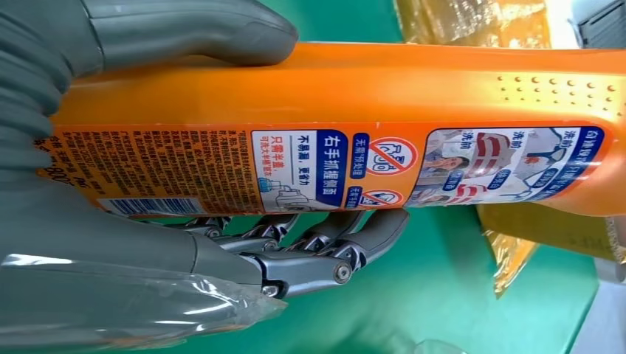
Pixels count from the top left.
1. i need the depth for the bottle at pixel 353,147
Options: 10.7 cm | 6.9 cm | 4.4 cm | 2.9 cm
10.7 cm
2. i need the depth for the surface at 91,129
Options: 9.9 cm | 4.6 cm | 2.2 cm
9.9 cm
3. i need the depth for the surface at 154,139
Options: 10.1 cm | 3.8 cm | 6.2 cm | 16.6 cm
10.1 cm
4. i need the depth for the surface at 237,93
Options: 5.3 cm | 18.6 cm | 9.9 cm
9.9 cm
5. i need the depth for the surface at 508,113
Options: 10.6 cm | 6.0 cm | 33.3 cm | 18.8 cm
10.6 cm
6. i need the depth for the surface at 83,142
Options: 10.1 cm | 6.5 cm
10.1 cm
